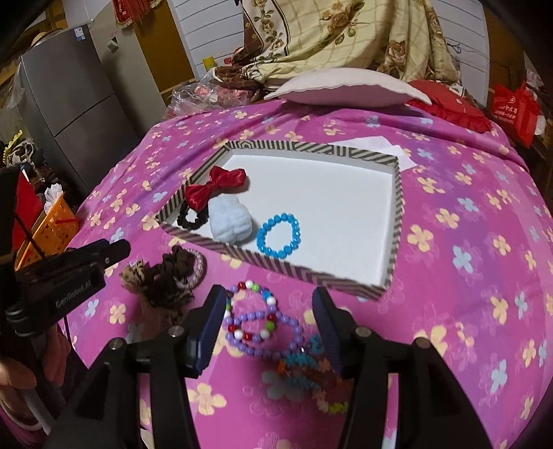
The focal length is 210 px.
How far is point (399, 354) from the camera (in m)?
0.06
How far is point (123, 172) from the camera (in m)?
0.57
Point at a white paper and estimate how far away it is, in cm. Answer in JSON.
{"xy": [379, 144], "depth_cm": 35.6}
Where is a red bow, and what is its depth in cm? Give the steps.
Pixel: (196, 193)
Opposite edges: (186, 201), (240, 168)
Apparent span = sqrt((240 - 186)^2 + (201 - 168)^2) = 63 px
True span: about 10.5 cm
Depth = focal length * true span / apparent span = 210 * 10.5 / 63 = 35.0 cm
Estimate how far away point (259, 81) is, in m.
0.72
